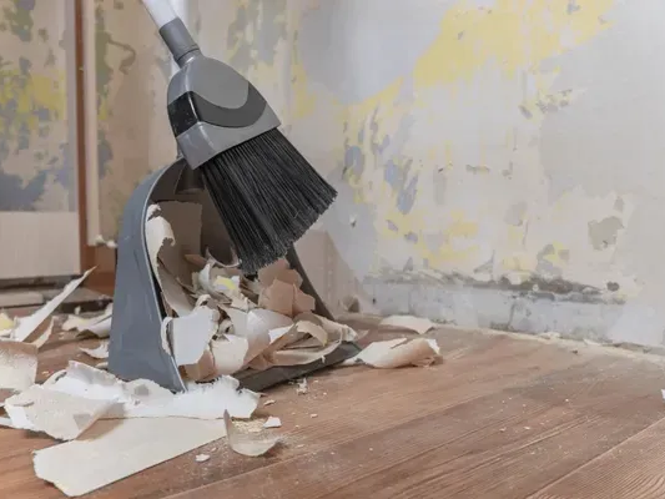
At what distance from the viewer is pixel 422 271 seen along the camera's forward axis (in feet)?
3.56

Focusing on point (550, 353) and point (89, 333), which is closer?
point (550, 353)

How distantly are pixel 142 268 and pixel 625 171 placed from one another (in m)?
0.63

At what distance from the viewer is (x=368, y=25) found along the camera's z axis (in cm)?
115

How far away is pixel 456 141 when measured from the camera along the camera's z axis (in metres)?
1.02

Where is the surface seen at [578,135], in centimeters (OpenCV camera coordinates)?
(34, -16, 88)

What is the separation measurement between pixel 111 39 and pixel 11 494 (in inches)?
60.2

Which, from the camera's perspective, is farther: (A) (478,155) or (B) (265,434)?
(A) (478,155)

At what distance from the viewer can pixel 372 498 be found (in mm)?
414

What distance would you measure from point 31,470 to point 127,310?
25 cm

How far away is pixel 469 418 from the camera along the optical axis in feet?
1.91

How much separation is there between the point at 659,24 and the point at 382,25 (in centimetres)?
48

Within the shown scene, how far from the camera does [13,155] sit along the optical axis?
1.60 metres

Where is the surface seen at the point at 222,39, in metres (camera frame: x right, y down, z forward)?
(-0.25, -0.47, 1.39)

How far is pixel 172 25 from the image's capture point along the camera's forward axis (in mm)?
748

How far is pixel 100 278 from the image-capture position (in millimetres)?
1623

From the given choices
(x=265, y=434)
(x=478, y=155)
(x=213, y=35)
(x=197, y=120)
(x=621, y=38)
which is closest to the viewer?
(x=265, y=434)

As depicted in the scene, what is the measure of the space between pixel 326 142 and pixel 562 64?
19.3 inches

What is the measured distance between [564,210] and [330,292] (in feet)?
1.66

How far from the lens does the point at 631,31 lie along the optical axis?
819 mm

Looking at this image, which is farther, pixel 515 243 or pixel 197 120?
pixel 515 243

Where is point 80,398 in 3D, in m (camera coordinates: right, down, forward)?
(-0.24, 0.14, 0.59)

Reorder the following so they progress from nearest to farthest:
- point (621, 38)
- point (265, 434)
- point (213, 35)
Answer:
point (265, 434) < point (621, 38) < point (213, 35)
